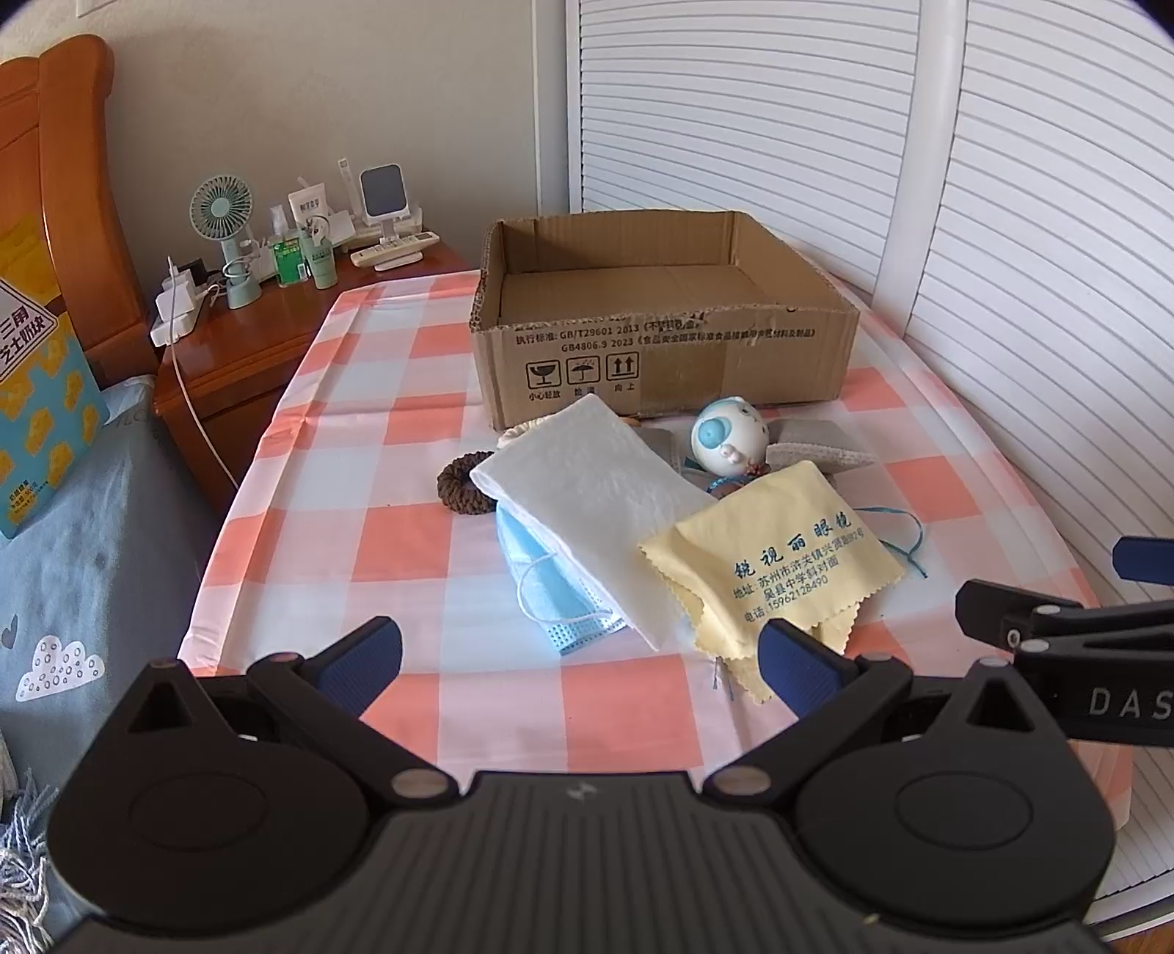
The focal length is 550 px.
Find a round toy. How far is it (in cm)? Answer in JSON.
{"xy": [727, 432], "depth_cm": 29.2}
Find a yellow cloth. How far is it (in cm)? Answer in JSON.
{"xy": [784, 548], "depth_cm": 24.6}
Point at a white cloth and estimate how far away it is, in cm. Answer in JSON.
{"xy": [580, 481], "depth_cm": 25.9}
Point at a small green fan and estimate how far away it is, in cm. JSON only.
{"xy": [221, 203], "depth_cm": 59.3}
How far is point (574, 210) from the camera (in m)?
1.052
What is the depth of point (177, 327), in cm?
62.2
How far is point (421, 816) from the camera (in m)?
0.052
